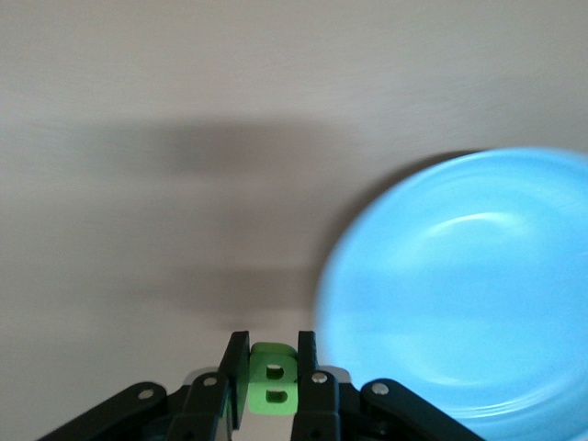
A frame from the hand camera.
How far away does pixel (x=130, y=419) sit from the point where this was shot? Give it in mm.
98 millimeters
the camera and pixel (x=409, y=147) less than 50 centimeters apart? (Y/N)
Y
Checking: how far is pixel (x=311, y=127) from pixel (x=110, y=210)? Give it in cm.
13.5 centimeters
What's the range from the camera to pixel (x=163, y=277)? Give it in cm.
23.0 centimeters
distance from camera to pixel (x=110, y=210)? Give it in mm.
221 millimeters
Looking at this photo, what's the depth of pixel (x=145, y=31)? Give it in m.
0.197 meters
